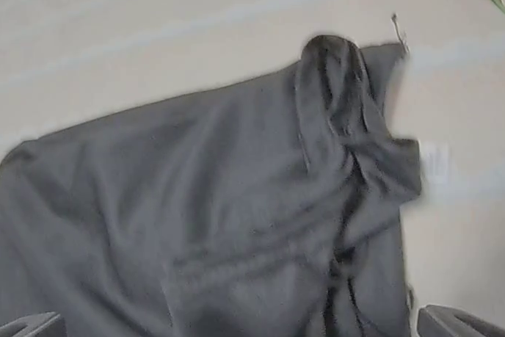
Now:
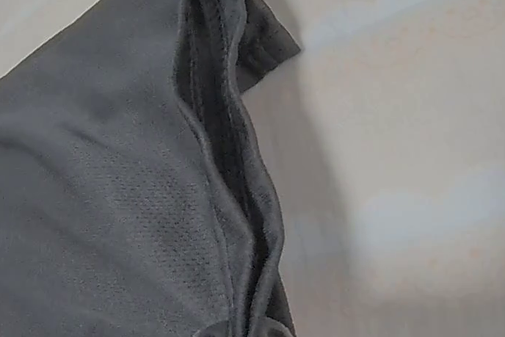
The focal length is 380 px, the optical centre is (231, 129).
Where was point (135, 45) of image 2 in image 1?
[319, 149]
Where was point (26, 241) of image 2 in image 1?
[162, 317]
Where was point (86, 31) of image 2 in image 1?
[246, 111]
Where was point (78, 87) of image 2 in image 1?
[242, 171]
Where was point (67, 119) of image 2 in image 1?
[229, 202]
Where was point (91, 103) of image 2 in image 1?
[262, 194]
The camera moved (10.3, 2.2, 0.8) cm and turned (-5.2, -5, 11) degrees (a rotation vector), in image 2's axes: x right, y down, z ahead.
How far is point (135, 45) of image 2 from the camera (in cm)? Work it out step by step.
In image 1: (319, 149)
Lens distortion: small
With the camera's turn undone = (319, 149) rotated by (5.2, 5, -11) degrees = (354, 94)
Disparity in x = 354 - 135 = 219 px
Pixels from centre = 354 - 231 = 123 px
Depth = (focal length · move right - pixels from centre · move ahead) / disparity = (380 · 10.3 - 123 · 0.8) / 219 = (3914 - 98.4) / 219 = 3815.6 / 219 = 17.4 cm
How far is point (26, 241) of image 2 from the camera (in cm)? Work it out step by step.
In image 1: (162, 317)
Lens distortion: too large to triangulate
Estimated depth ≈ 17.6 cm
